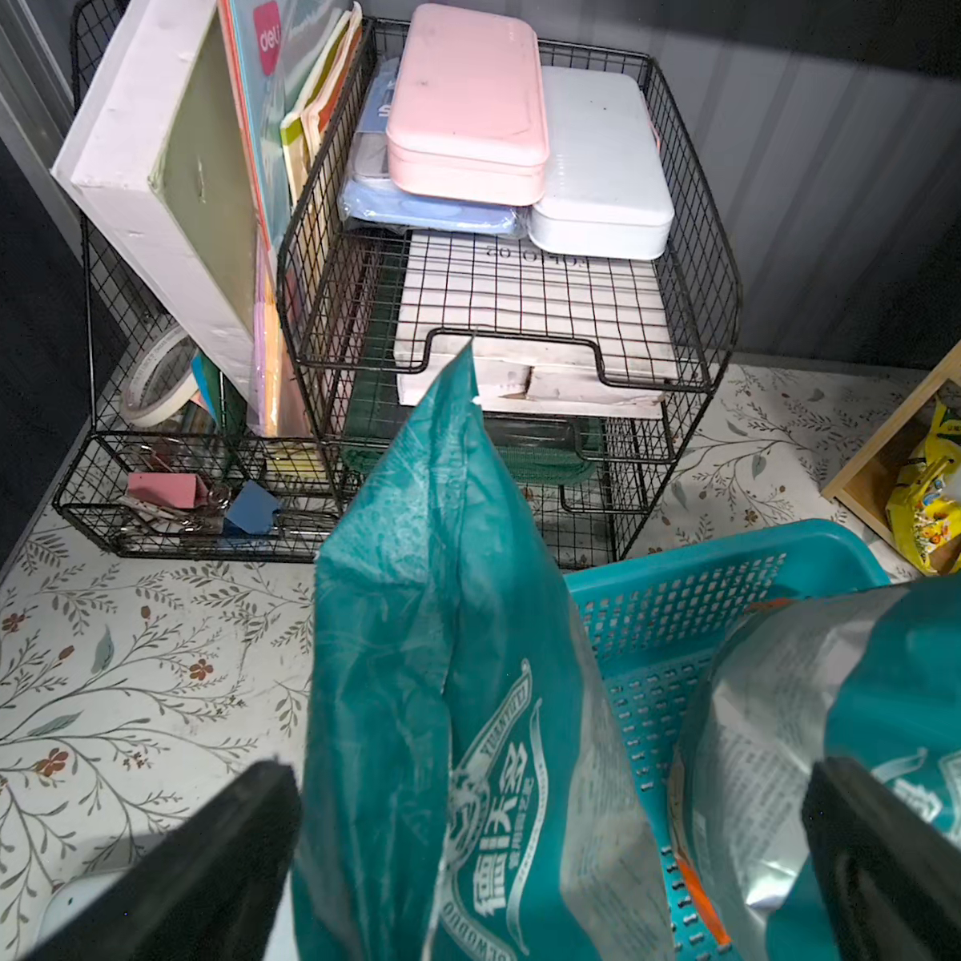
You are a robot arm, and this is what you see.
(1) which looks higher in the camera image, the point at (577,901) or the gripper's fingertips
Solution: In the camera image, the gripper's fingertips appear higher than the point at (577,901).
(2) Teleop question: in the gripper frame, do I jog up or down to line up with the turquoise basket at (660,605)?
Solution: In gripper coordinates, pointing straight at the turquoise basket at (660,605) requires the gripper to move down.
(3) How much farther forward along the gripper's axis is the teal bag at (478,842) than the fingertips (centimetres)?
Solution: 2.4 cm along the approach axis.
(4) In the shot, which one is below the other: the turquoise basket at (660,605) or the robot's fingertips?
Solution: In the shot, the robot's fingertips are below the turquoise basket at (660,605).
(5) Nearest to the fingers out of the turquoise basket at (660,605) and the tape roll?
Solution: I'd say the turquoise basket.
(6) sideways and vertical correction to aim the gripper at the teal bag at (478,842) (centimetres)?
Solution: Slide 1.8 cm to the left and 5.6 cm down.
